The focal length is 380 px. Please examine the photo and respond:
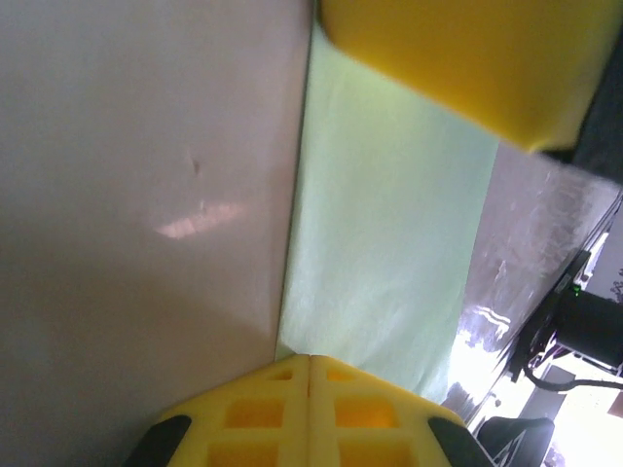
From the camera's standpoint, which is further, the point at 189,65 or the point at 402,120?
the point at 402,120

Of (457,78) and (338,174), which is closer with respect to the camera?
(457,78)

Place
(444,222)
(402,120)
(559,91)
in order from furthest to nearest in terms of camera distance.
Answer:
(444,222) → (402,120) → (559,91)

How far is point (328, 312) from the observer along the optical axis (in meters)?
0.093

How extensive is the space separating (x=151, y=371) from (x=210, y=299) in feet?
0.048

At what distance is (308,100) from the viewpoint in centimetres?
6.6

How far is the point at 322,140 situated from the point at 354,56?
0.055ft

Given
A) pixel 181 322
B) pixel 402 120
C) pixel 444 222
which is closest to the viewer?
pixel 181 322

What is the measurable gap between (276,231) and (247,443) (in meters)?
0.035

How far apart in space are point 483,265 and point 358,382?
0.123 m

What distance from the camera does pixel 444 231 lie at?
0.414 ft

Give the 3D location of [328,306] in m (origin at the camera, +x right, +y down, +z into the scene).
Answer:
(0.006, 0.017, 0.092)

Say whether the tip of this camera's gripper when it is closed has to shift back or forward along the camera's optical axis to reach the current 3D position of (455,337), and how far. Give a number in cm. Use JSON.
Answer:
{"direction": "forward", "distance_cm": 8.5}

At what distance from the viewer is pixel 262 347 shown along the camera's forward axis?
80 mm

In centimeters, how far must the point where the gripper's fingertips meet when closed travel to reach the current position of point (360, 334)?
2.2

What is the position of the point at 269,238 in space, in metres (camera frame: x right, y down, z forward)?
(-0.007, 0.000, 0.070)

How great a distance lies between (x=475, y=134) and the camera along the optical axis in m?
0.118

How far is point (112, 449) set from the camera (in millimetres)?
62

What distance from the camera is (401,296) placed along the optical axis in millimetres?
120

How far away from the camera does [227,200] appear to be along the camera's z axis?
0.061 meters

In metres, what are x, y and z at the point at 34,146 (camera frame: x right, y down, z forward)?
(-0.029, -0.010, 0.040)

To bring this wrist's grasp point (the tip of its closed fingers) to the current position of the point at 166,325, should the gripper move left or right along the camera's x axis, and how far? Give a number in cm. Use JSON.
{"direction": "left", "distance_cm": 2.3}

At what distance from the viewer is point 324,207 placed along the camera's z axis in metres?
0.078

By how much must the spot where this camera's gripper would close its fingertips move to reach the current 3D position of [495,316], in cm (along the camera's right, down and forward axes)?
(11.7, 1.5, 14.0)

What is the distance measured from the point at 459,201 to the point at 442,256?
2.0 centimetres

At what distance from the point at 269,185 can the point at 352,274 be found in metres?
0.039
